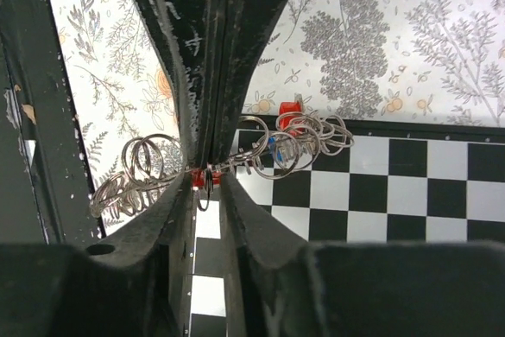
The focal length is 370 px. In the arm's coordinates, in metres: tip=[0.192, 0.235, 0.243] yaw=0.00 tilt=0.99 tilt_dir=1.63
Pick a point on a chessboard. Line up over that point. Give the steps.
Chessboard: pixel (426, 183)
Going straight down, the gripper lands at: (230, 177)
Gap right in the picture ≈ 0.183 m
Gap up in the picture ≈ -0.007 m
Picture right, in the arm's axes = (cos(yaw), sin(yaw)) = (cos(0.00), sin(0.00)) = (1.000, 0.000)
Picture up, in the arm's axes = (-sin(yaw), cos(yaw)) = (0.000, 1.000)
Move = gap right × picture right + gap up × picture up = 0.183 × (1.000, 0.000) + (-0.007) × (0.000, 1.000) = (0.183, -0.007) m
Target = tip + move = (0.192, 0.235) + (0.183, -0.007) = (0.375, 0.228) m
Distance to move = √(0.183² + (-0.007)²) = 0.183 m
Lined up before moving (within 0.02 m)? 0.183 ≥ 0.02, so no
